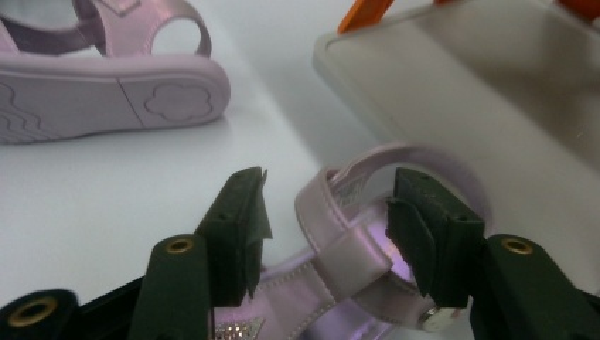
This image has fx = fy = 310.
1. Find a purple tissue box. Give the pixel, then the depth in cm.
I don't see the purple tissue box anywhere in the frame.
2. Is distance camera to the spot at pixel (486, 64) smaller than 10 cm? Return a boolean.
False
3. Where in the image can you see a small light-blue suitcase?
I can't see the small light-blue suitcase here.
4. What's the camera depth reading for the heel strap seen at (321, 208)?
10.2 cm.
